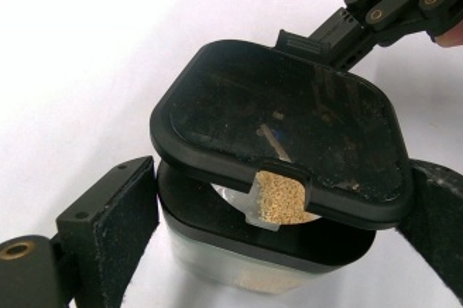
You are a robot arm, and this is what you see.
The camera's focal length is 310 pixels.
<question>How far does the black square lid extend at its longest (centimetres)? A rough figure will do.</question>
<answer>7</answer>
